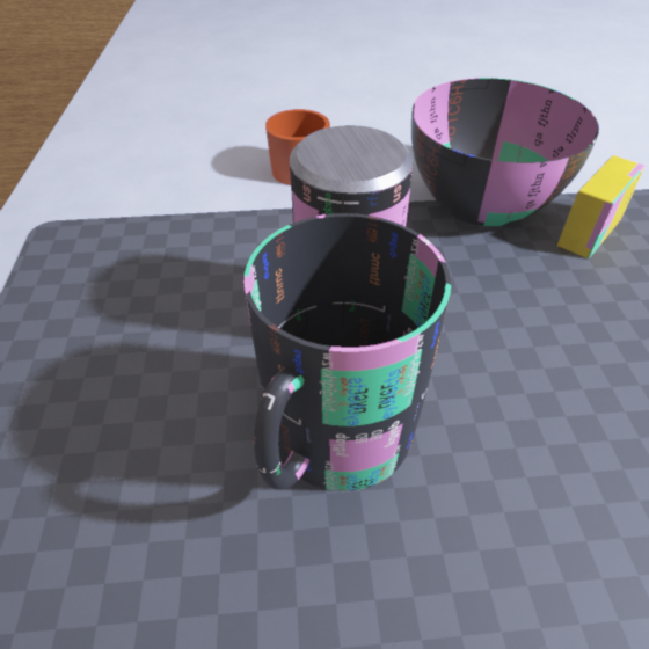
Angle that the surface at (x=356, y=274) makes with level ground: 89°
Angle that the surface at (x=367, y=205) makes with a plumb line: 0°
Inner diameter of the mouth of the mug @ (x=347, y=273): 83 mm
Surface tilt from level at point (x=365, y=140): 0°
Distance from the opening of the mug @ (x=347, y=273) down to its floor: 109 mm
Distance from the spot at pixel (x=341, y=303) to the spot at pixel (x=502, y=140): 283 mm
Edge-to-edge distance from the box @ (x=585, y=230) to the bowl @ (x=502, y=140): 9 mm
